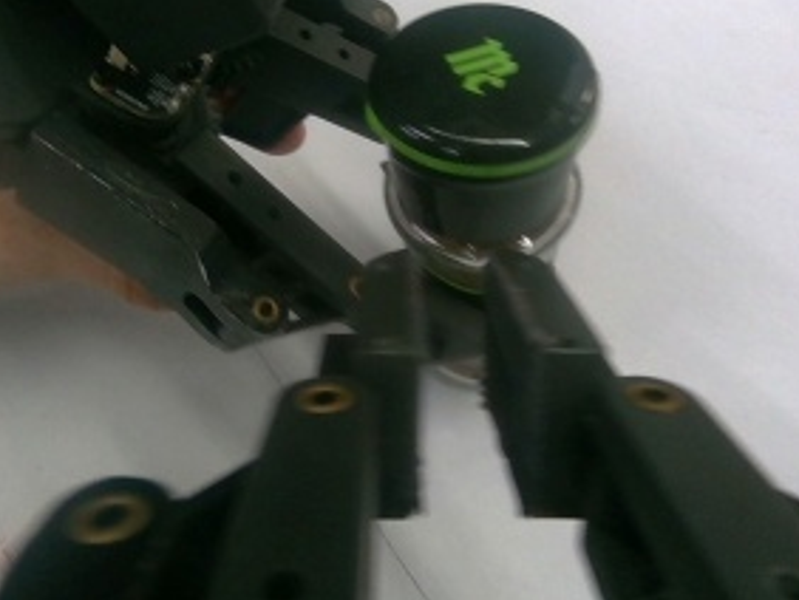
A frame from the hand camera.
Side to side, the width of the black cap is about 4 centimetres.
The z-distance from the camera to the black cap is 10 centimetres.
